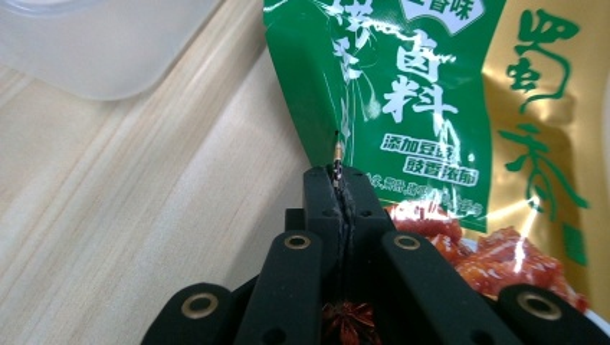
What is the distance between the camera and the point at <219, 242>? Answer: Approx. 0.112 metres
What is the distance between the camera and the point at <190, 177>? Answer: Approx. 0.120 metres
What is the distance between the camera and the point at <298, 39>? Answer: Approx. 0.104 metres
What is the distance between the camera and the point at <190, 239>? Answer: Approx. 0.112 metres
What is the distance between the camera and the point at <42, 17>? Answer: Approx. 0.077 metres
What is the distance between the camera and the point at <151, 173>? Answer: Approx. 0.119 metres
